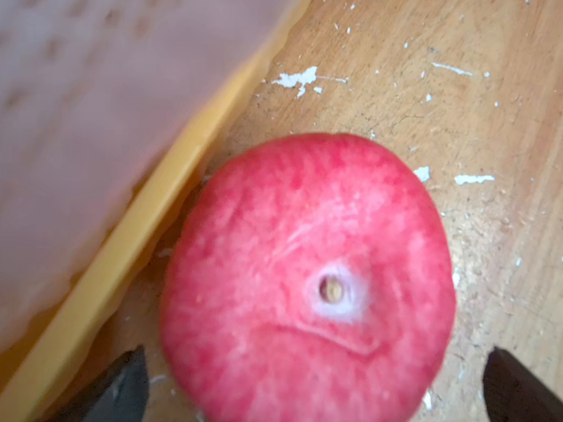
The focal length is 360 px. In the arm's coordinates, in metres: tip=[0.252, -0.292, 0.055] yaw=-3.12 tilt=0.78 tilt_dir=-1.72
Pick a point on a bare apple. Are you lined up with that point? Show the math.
Bare apple: pixel (305, 297)
Where the gripper would land if lowered vertically: (315, 367)
Gap right in the image: about -0.007 m
Gap up in the image: about 0.017 m
Image right, in the arm's axes = (cos(yaw), sin(yaw)) = (cos(-3.12), sin(-3.12)) = (-1.000, -0.022)
Image up, in the arm's axes = (-sin(yaw), cos(yaw)) = (0.022, -1.000)
Move = gap right * image right + gap up * image up = -0.007 * (-1.000, -0.022) + 0.017 * (0.022, -1.000) = (0.007, -0.017) m
Target = tip + move = (0.252, -0.292) + (0.007, -0.017) = (0.259, -0.309) m
Distance to move = sqrt(0.007^2 + (-0.017)^2) = 0.018 m
Lined up (within 0.02 m)? 0.018 < 0.02, so yes
